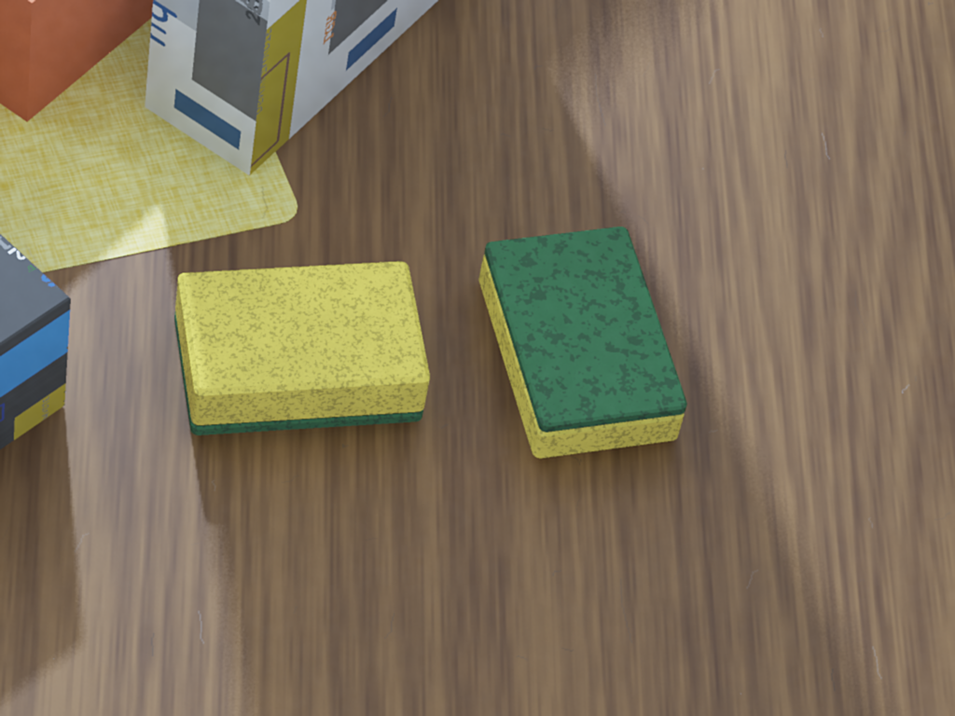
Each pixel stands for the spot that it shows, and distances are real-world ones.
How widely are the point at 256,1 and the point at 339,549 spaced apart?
0.222 metres

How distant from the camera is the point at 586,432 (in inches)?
56.99

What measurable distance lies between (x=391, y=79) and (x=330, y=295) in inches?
5.91

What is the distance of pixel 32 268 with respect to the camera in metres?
1.393

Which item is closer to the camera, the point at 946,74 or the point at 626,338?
the point at 626,338

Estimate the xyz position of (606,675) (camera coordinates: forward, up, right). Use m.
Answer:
(1.399, -0.123, 0.050)

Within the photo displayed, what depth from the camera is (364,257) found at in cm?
150.8

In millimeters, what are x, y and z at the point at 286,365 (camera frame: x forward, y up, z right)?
(1432, -3, -76)

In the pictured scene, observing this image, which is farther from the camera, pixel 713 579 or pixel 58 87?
pixel 58 87

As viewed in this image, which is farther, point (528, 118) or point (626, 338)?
point (528, 118)

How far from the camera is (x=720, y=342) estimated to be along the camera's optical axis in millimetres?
1505

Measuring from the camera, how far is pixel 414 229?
1.521m

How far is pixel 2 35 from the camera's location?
1499 mm

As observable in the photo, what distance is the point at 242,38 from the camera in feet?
4.810

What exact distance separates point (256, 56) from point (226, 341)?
12.1cm

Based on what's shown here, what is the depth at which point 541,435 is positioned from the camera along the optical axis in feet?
4.735

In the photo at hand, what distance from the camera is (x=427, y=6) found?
159.3 centimetres

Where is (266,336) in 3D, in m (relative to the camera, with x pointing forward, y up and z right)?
(1.439, 0.009, -0.084)

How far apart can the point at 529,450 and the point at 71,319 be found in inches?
7.65

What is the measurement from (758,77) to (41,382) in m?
0.373

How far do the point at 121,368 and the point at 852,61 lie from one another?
1.224ft
